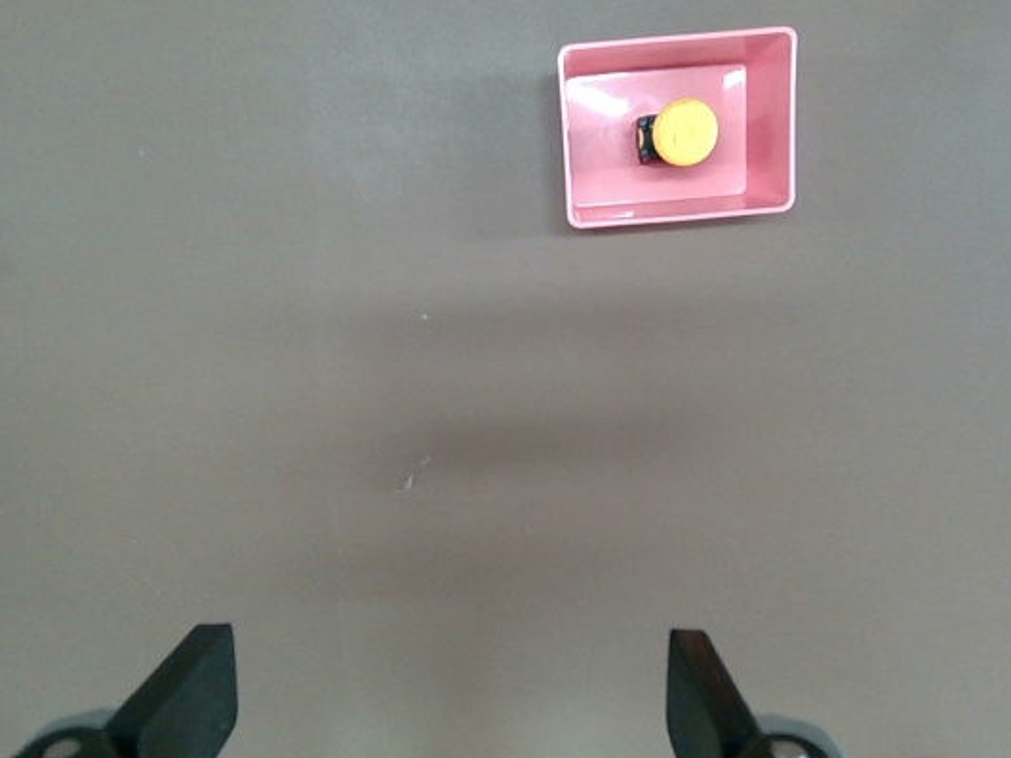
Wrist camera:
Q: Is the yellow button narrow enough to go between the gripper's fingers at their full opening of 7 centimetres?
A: yes
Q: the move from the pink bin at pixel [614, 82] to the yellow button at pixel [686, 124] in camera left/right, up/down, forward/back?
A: 3.3 centimetres right / 5.4 centimetres down / 7.1 centimetres back
